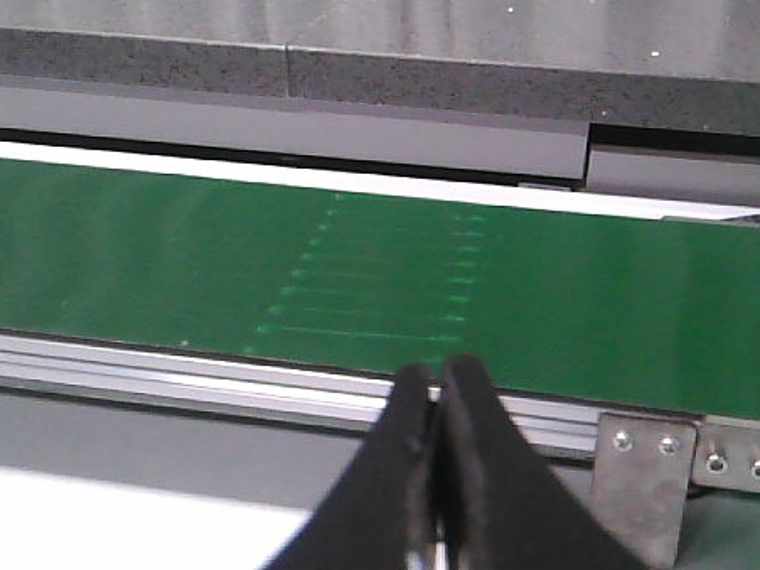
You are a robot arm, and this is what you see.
- Please estimate the fingertips' distance from the green conveyor belt at (150, 252).
- 29.5cm, roughly.
